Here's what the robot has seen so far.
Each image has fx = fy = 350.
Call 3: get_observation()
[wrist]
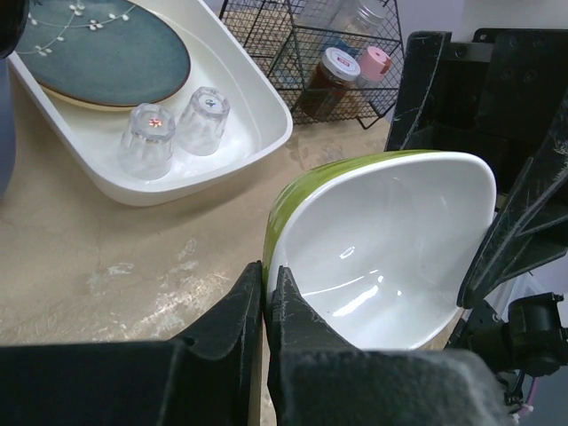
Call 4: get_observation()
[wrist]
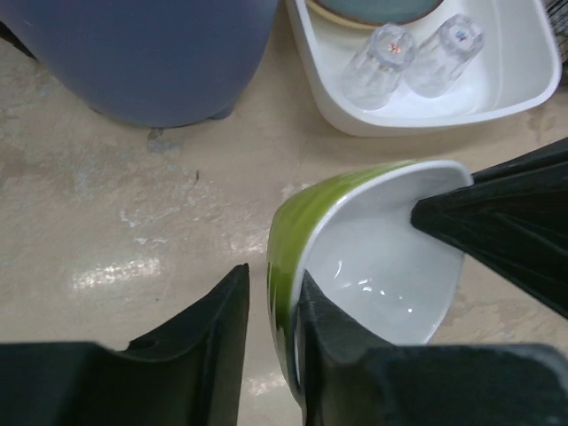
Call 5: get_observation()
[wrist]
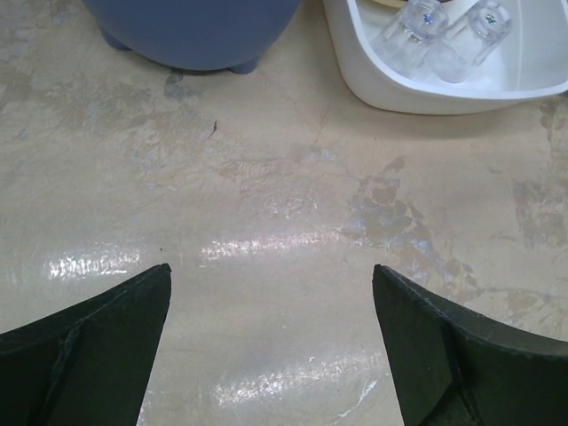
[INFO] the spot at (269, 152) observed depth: 337 millimeters
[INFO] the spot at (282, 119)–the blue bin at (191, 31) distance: 120 millimeters
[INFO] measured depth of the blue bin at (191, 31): 256 millimeters
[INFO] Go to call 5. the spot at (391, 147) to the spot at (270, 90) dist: 142 millimeters
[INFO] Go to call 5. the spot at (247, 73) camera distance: 350 millimeters
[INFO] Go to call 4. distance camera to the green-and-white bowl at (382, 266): 179 millimeters
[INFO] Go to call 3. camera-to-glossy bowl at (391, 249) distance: 173 millimeters
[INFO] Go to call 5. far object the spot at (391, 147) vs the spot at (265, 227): the spot at (391, 147)
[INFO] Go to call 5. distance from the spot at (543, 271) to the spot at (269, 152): 339 millimeters
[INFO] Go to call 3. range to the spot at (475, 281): 145 millimeters
